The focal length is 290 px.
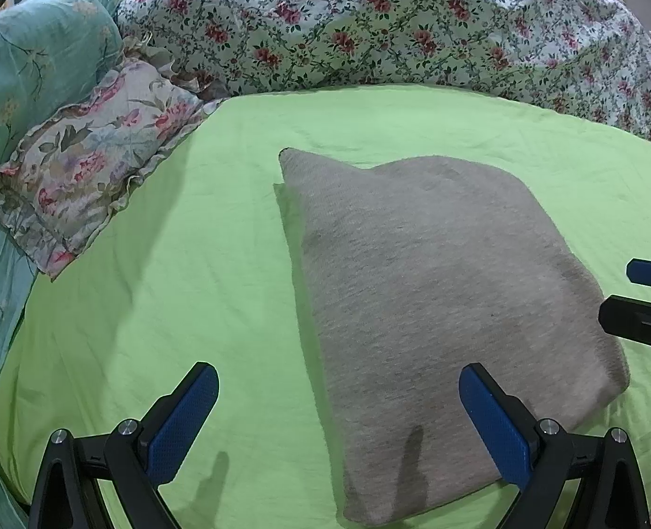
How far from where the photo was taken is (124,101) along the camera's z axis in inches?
13.50

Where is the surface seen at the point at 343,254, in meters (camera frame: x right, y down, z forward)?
(0.012, -0.007, 0.193)

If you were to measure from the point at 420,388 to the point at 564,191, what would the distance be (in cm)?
36.9

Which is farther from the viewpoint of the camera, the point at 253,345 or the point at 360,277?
the point at 253,345

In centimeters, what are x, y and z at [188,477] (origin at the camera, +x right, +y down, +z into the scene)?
(-10.4, 15.4, 15.4)

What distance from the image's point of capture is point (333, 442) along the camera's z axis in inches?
6.64

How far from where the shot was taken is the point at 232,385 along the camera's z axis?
7.87 inches

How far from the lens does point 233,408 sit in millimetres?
188

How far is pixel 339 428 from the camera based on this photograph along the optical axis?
150mm

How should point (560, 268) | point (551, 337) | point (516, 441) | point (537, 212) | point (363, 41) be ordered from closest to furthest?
point (516, 441)
point (551, 337)
point (560, 268)
point (537, 212)
point (363, 41)

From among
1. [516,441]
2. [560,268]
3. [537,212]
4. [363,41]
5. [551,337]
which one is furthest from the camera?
[363,41]

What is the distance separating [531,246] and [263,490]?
0.270 metres

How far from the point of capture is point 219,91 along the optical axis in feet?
1.553

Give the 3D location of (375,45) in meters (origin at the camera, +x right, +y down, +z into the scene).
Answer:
(0.081, -0.388, 0.401)

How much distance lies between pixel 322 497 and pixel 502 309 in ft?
0.559

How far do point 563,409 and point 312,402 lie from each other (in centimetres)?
17.8

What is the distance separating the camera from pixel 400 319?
15.9cm

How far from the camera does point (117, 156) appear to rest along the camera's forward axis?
0.343 metres

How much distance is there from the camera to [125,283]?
0.277 m

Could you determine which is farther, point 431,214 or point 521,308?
point 431,214

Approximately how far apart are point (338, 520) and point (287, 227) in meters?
0.261

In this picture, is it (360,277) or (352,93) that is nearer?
(360,277)

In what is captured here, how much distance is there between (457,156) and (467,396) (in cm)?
33.3
